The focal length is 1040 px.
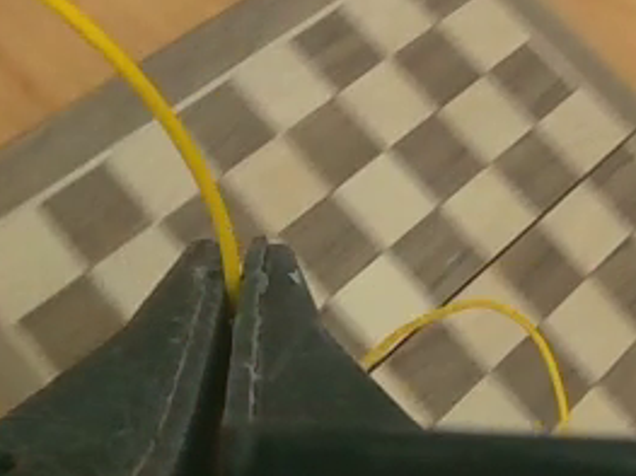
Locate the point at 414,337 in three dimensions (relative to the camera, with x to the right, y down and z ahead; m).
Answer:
(0.035, 0.035, 0.382)

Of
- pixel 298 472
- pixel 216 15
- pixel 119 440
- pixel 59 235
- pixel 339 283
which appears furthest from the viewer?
pixel 216 15

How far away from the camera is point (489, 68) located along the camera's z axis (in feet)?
1.432

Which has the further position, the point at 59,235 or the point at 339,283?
the point at 339,283

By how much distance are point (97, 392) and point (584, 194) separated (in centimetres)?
36.0

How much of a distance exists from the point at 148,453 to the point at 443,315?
0.317 m

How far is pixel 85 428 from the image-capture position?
82mm

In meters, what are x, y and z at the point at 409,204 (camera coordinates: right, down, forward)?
(0.035, -0.014, 0.401)

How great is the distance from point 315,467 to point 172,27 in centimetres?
41.0

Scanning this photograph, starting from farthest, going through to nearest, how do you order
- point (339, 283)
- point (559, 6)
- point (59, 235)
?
1. point (559, 6)
2. point (339, 283)
3. point (59, 235)

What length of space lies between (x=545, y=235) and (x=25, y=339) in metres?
0.202

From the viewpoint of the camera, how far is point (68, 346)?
34.3cm

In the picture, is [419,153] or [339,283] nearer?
[339,283]

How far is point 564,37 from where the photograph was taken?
45.4 centimetres

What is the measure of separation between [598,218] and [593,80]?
66 millimetres

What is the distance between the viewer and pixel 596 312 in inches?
16.06

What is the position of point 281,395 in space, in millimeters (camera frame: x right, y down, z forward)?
(-3, 13, 90)

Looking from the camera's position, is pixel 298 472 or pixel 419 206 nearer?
pixel 298 472

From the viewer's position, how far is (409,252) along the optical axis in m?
0.393

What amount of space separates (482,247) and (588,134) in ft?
0.254

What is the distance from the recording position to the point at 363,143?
0.405 metres

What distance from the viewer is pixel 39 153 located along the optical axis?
36.6 cm

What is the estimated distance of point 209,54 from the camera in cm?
40.0
